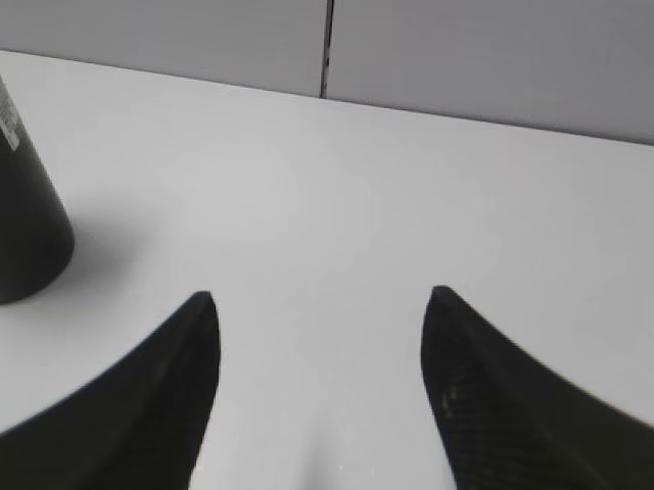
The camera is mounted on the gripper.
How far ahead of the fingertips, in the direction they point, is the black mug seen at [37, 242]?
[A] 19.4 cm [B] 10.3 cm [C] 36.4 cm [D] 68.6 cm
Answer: [B] 10.3 cm
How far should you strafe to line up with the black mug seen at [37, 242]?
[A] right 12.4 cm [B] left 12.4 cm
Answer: [B] left 12.4 cm
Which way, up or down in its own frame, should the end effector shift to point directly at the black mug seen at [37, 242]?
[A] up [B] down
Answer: [B] down
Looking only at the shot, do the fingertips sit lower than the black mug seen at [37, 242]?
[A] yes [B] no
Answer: [A] yes
